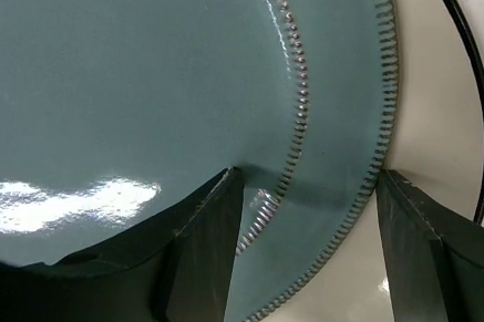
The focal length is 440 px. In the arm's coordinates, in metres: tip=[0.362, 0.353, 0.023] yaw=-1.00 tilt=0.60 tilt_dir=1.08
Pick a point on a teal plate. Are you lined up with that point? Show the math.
Teal plate: at (167, 29)
Where the gripper would land if it went straight down: (307, 177)
Gap right in the image: about -0.041 m
Gap up in the image: about 0.050 m
Image right, in the arm's axes = (cos(yaw), sin(yaw)) = (cos(-1.00), sin(-1.00)) = (0.540, -0.841)
Image up, in the arm's axes = (-sin(yaw), cos(yaw)) = (0.841, 0.540)
Move = gap right * image right + gap up * image up = -0.041 * (0.540, -0.841) + 0.050 * (0.841, 0.540) = (0.020, 0.061) m
Target = tip + move = (0.362, 0.353) + (0.020, 0.061) = (0.382, 0.414) m
Length of the move = sqrt(0.020^2 + 0.061^2) = 0.064 m
Lined up (within 0.02 m)? 0.064 >= 0.02, so no
